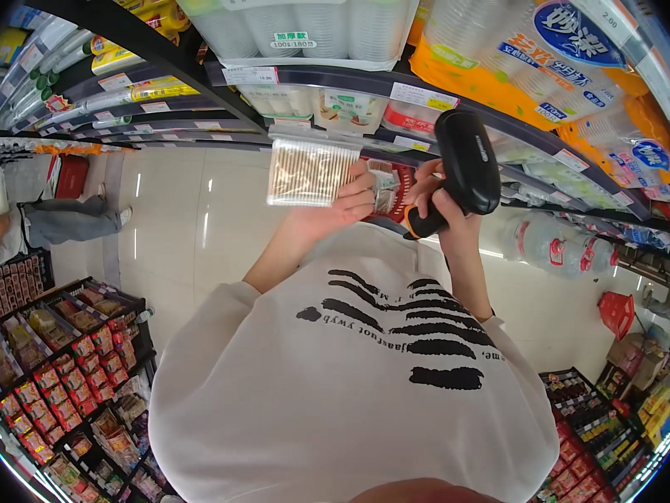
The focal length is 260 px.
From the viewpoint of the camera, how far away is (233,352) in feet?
0.680

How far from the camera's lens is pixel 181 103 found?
1.565ft

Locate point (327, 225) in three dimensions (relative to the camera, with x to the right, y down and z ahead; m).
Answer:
(-0.010, -0.034, 0.336)

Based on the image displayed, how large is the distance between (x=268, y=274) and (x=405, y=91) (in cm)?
33.1

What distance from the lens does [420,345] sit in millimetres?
241

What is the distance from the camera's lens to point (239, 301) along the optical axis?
0.335 meters

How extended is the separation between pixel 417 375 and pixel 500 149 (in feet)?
1.861

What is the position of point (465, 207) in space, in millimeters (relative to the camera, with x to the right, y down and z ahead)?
(122, -41, 215)

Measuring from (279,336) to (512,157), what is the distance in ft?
2.108

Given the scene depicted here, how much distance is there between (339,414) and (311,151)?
25.8 centimetres

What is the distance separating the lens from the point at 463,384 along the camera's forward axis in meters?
0.193

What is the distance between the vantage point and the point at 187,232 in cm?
135.8

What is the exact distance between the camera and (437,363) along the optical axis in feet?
0.718

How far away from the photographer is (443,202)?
223mm

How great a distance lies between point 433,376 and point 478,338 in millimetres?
69

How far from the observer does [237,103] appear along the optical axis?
0.470m

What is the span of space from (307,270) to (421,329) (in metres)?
0.166

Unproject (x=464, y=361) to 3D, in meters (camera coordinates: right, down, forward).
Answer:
(0.124, 0.106, 0.209)
